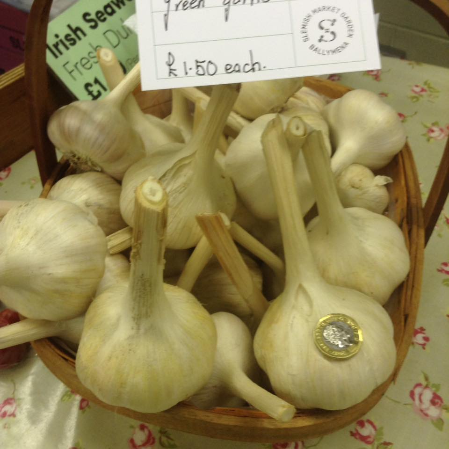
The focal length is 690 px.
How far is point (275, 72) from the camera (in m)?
0.299
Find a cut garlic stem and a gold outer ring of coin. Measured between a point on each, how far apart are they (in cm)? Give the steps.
Cut garlic stem: at (233, 264), depth: about 34.4 cm
Gold outer ring of coin: at (329, 350), depth: about 32.2 cm
Offset in the image plane: about 5.9 cm
Depth offset = 34.4 - 32.2 = 2.2 cm
Distance = sqrt(offset in the image plane^2 + depth offset^2) = sqrt(5.9^2 + 2.2^2) = 6.3 cm
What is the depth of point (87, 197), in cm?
39.9
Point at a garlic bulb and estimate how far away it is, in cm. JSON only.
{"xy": [317, 315], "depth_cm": 33.3}
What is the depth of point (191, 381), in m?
0.313
